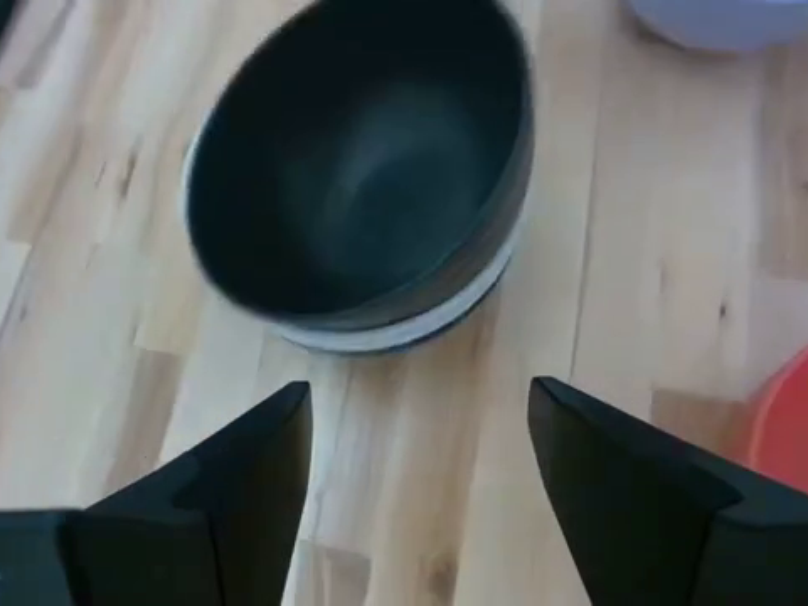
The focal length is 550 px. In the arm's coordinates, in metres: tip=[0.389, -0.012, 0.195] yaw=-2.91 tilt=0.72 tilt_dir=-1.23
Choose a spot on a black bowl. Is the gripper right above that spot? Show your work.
Black bowl: at (364, 145)
Spot straight below the gripper: (423, 475)
Error right in the image ≈ -0.023 m
Error up in the image ≈ 0.150 m
Image right, in the arm's axes = (cos(yaw), sin(yaw)) = (cos(-2.91), sin(-2.91)) = (-0.973, -0.230)
Image up, in the arm's axes = (-sin(yaw), cos(yaw)) = (0.230, -0.973)
Move = error right · image right + error up · image up = -0.023 · (-0.973, -0.230) + 0.150 · (0.230, -0.973) = (0.057, -0.141) m
New position = tip + move = (0.389, -0.012) + (0.057, -0.141) = (0.446, -0.153) m
Distance to move = √(0.057² + (-0.141)²) = 0.152 m
Lined up (within 0.02 m)? 0.152 ≥ 0.02, so no
